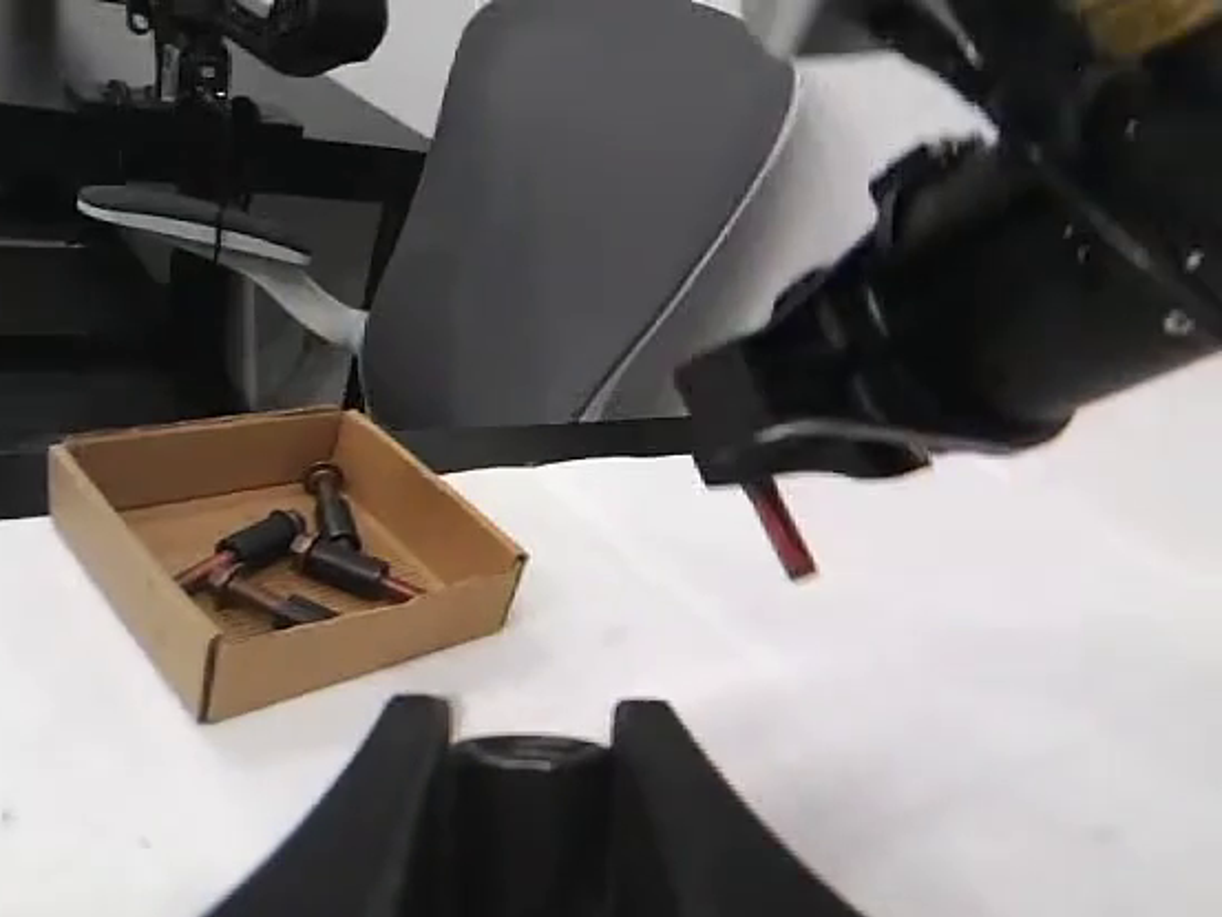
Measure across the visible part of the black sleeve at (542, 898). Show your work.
Real size ~ 1.5 cm
Endpoints: (449, 898), (611, 898)
Size in pixels = 611 - 449 = 162 px
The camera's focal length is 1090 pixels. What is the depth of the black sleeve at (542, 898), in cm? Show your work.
Distance = focal length * real size / size in pixels = 1090 * 1.5 / 162 = 10.1 cm
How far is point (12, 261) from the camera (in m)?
2.620
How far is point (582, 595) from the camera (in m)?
0.536
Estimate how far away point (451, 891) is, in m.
0.106
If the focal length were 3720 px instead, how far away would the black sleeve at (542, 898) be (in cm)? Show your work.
Distance = focal length * real size / size in pixels = 3720 * 1.5 / 162 = 34.4 cm
